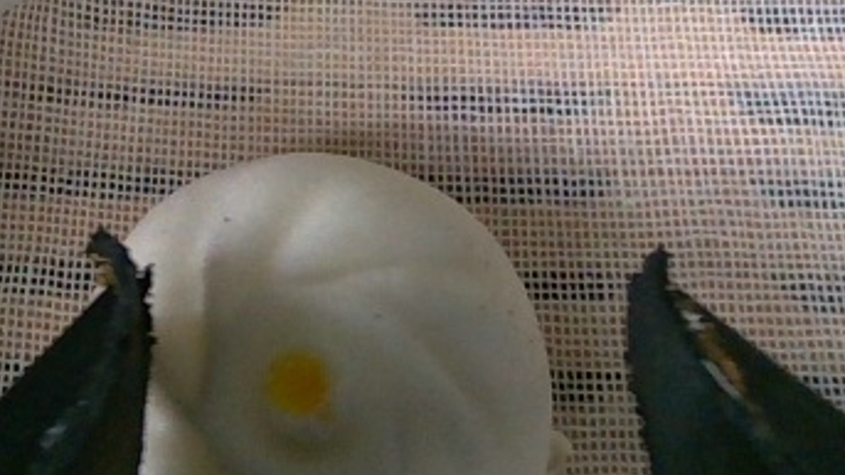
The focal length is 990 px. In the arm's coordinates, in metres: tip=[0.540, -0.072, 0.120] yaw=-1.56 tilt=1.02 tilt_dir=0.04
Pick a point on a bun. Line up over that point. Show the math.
Bun: at (328, 407)
Going straight down, the gripper lands at: (374, 310)
Offset right in the picture ≈ -0.005 m
Offset up in the picture ≈ -0.010 m
Picture right, in the arm's axes = (cos(yaw), sin(yaw)) = (cos(-1.56), sin(-1.56)) = (0.011, -1.000)
Picture up, in the arm's axes = (-sin(yaw), cos(yaw)) = (1.000, 0.011)
Move = offset right * picture right + offset up * picture up = -0.005 * (0.011, -1.000) + (-0.010) * (1.000, 0.011) = (-0.010, 0.005) m
Goal = tip + move = (0.540, -0.072) + (-0.010, 0.005) = (0.530, -0.067) m
Distance to move = sqrt((-0.010)^2 + 0.005^2) = 0.011 m
Lined up before the move (within 0.02 m)? 0.011 < 0.02, so yes
